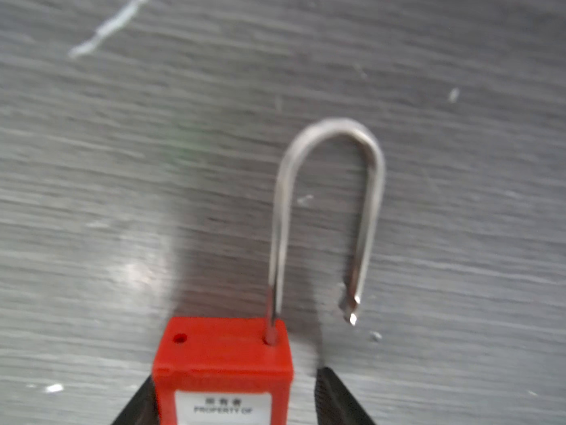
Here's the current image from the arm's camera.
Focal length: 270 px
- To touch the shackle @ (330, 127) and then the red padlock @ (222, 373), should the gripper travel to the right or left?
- Left.
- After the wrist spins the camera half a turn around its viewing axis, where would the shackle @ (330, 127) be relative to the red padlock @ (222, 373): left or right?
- Left.
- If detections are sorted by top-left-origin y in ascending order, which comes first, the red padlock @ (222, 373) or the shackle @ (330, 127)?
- The shackle.
